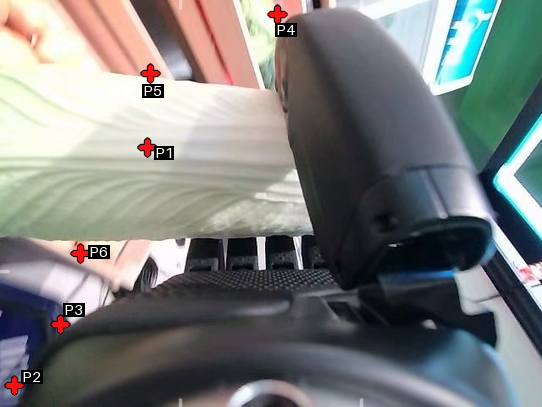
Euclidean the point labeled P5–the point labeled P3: 488 millimeters
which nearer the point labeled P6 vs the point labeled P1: the point labeled P1
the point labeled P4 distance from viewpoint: 480 millimeters
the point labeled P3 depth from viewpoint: 451 millimeters
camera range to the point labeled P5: 505 millimeters
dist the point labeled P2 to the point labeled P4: 778 millimeters
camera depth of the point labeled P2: 406 millimeters
